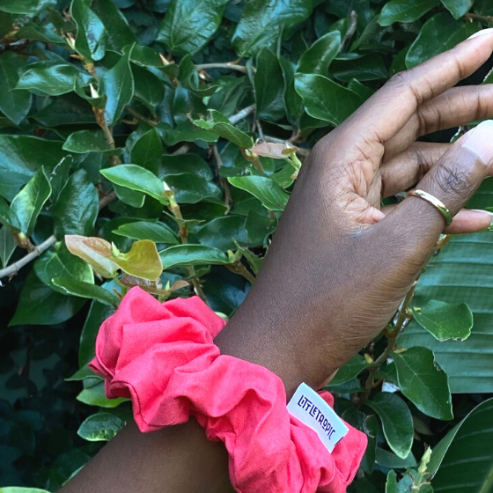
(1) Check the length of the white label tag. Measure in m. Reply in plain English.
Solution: close to 0.028 metres
